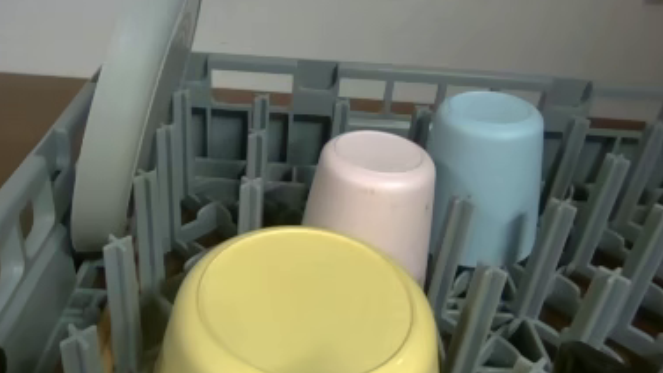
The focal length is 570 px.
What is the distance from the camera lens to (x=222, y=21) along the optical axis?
0.581m

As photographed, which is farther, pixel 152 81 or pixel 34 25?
pixel 34 25

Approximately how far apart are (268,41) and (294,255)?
40.8cm

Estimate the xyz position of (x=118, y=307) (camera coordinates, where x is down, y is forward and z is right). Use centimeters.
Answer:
(5.4, 25.0, -9.6)

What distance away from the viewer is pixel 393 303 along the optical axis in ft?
0.709

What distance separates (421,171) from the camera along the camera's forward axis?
28.2 cm

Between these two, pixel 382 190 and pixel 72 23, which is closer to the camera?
pixel 382 190

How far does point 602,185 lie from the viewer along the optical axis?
14.23 inches

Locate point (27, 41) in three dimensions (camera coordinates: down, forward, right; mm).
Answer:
(-157, 580, -330)

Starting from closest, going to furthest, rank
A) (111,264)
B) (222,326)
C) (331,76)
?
1. (222,326)
2. (111,264)
3. (331,76)

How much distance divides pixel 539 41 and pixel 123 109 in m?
0.485

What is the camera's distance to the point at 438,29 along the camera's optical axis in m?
0.595

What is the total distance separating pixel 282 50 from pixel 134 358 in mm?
406

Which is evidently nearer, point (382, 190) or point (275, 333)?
point (275, 333)

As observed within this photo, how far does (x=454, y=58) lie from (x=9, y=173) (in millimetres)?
444

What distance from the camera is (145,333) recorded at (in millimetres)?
296

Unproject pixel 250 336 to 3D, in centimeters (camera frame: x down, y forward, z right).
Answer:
(5.0, 19.3, -2.8)

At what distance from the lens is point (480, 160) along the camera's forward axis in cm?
31.3

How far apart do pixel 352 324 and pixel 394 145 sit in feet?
0.393

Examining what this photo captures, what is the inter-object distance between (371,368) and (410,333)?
0.023 meters

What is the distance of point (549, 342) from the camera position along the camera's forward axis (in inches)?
13.11

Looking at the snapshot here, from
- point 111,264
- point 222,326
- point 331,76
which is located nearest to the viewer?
point 222,326

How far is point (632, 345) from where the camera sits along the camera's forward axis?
34.4cm
